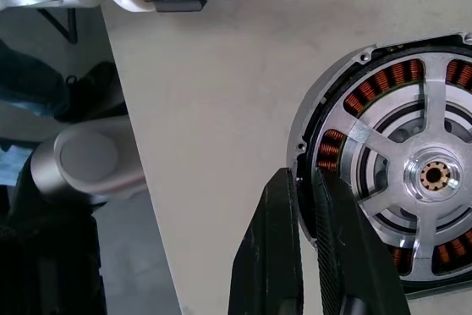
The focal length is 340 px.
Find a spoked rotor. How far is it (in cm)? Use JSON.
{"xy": [431, 174], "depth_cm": 9.2}
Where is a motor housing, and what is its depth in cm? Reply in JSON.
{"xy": [338, 107], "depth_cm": 9.4}
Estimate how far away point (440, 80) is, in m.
0.091
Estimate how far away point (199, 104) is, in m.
0.212
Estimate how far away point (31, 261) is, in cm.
28.2
